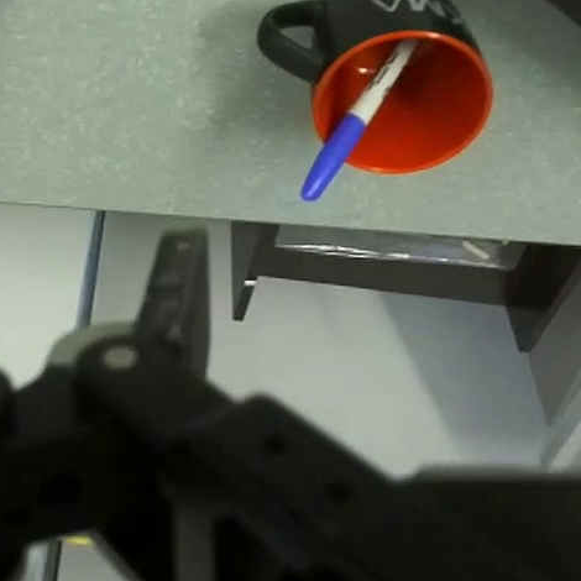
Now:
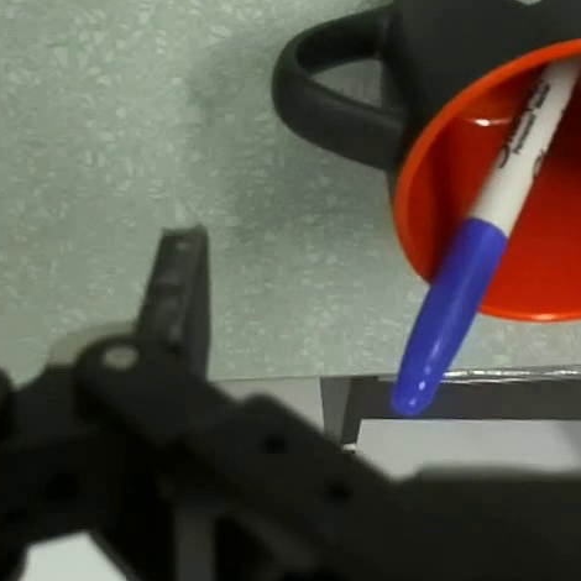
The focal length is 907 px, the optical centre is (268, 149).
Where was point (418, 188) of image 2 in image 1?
[325, 93]
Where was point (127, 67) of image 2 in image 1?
[168, 10]
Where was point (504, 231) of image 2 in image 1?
[365, 122]
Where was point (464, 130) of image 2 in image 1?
[351, 68]
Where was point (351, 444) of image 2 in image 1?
[252, 283]
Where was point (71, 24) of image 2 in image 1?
out of view
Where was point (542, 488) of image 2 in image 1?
on the gripper
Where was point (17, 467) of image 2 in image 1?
on the gripper
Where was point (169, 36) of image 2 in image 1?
out of view
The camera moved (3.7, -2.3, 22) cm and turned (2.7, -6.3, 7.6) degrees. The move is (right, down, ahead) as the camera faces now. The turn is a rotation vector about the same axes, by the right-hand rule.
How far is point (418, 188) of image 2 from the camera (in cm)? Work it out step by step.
Same point in image 1: (325, 93)
Lens distortion: small
Corrected for the turn = (325, 93) rotated by (-2.7, 6.3, -7.6) degrees = (421, 122)
Shift in y = 122 - 188 = -66 px
Pixels from centre = 122 - 149 = -27 px
Depth = (focal length * move down - pixels from centre * move ahead) / shift = (907 * (-2.3) - (-27) * 22) / (-66) = (-2086.1 - (-594)) / (-66) = -1492.1 / (-66) = 22.6 cm
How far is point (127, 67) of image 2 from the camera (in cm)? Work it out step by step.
Same point in image 1: (168, 10)
Lens distortion: small
Corrected for the turn = (168, 10) rotated by (-2.7, 6.3, -7.6) degrees = (254, 62)
Shift in x = 254 - 127 = 127 px
Pixels from centre = 254 - 268 = -14 px
Depth = (focal length * move right - pixels from centre * move ahead) / shift = (907 * 3.7 - (-14) * 22) / 127 = (3355.9 - (-308)) / 127 = 3663.9 / 127 = 28.8 cm
